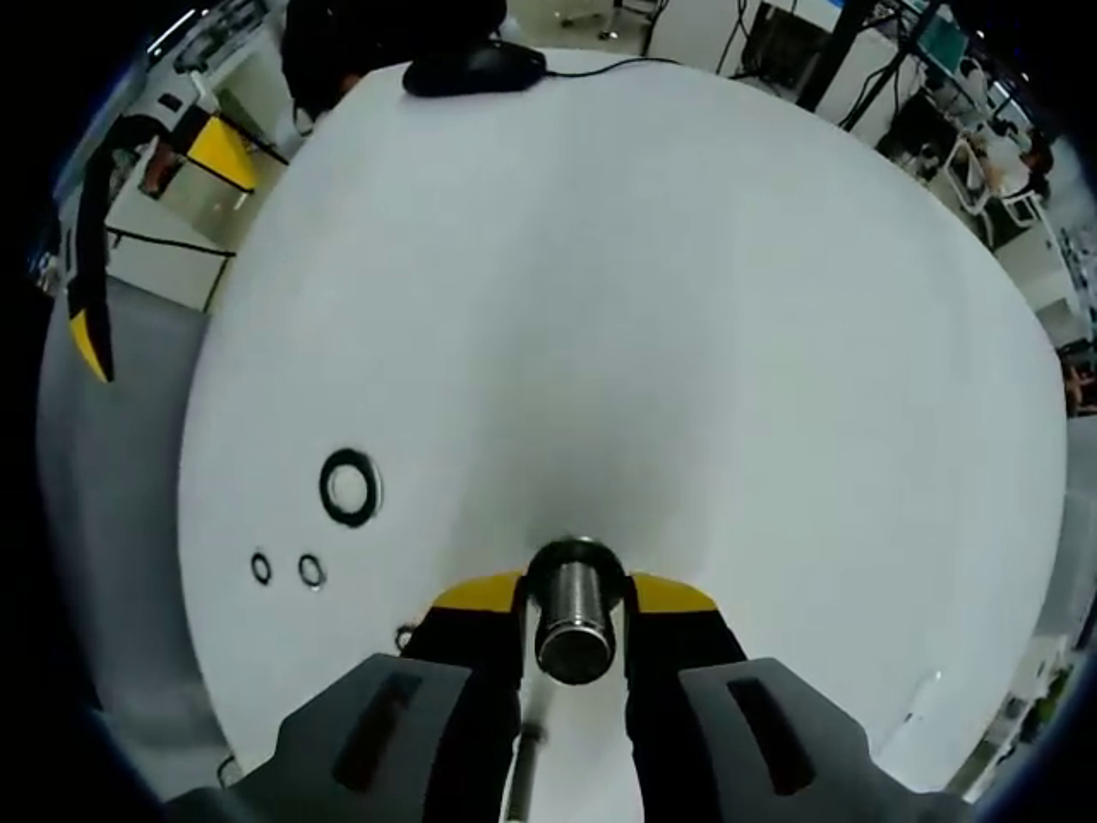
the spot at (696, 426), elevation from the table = 0.0 cm
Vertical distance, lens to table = 14.0 cm
